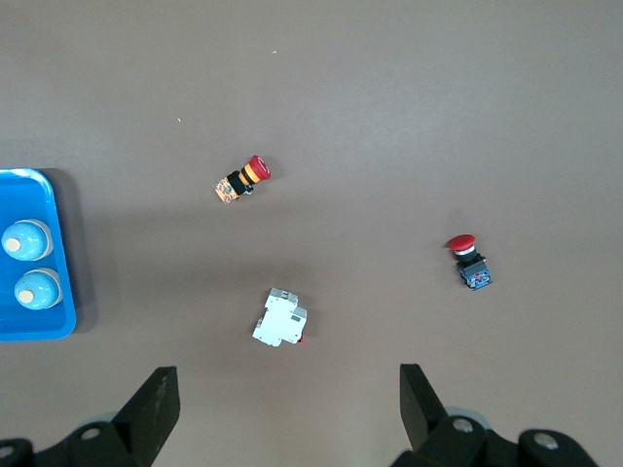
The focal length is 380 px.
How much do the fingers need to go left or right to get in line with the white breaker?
29 mm to the left
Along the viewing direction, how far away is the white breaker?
about 565 mm
